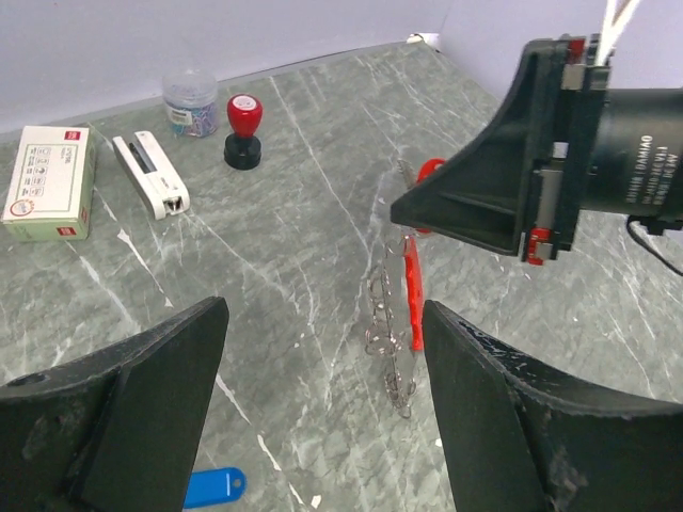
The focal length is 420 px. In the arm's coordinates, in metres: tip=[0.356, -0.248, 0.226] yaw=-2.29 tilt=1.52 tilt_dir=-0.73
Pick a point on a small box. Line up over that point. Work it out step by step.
Small box: at (53, 176)
Going straight down, the gripper lands at: (281, 448)
Error right in the image ≈ -0.225 m
Error up in the image ≈ 0.199 m
Image right, in the arm's axes = (cos(yaw), sin(yaw)) = (cos(-2.29), sin(-2.29)) = (-0.659, -0.752)
Image up, in the arm's axes = (-sin(yaw), cos(yaw)) = (0.752, -0.659)
Move = error right * image right + error up * image up = -0.225 * (-0.659, -0.752) + 0.199 * (0.752, -0.659) = (0.298, 0.038) m
Goal = tip + move = (0.356, -0.248) + (0.298, 0.038) = (0.654, -0.210) m
Length of the move = sqrt(0.298^2 + 0.038^2) = 0.300 m
Already lined up (within 0.02 m)? 0.300 >= 0.02, so no
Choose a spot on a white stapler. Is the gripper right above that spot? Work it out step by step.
White stapler: at (162, 191)
Going straight down, the gripper lands at: (281, 448)
Error right in the image ≈ -0.137 m
Error up in the image ≈ 0.212 m
Image right, in the arm's axes = (cos(yaw), sin(yaw)) = (cos(-2.29), sin(-2.29)) = (-0.659, -0.752)
Image up, in the arm's axes = (-sin(yaw), cos(yaw)) = (0.752, -0.659)
Move = error right * image right + error up * image up = -0.137 * (-0.659, -0.752) + 0.212 * (0.752, -0.659) = (0.250, -0.037) m
Goal = tip + move = (0.356, -0.248) + (0.250, -0.037) = (0.606, -0.285) m
Length of the move = sqrt(0.250^2 + (-0.037)^2) = 0.253 m
Lined up (within 0.02 m)? 0.253 >= 0.02, so no
